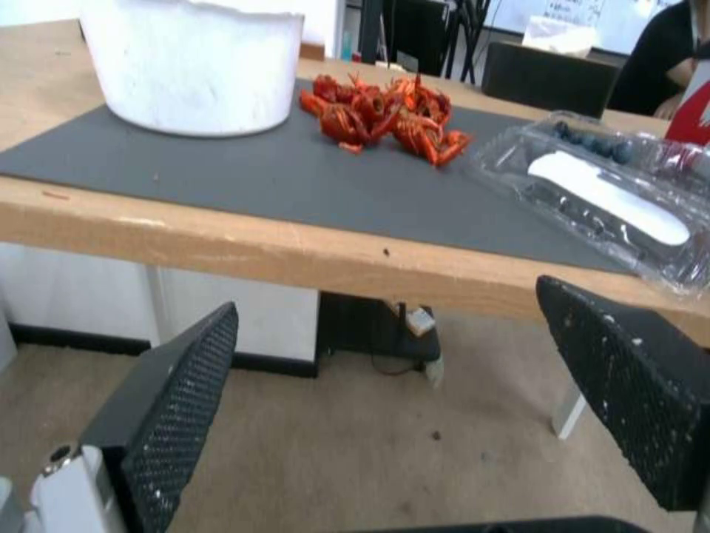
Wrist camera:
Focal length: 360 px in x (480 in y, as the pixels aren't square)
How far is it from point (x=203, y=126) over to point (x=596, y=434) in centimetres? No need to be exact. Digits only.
139
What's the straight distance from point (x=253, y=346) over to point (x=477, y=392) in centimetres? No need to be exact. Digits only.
76
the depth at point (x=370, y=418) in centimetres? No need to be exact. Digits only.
110
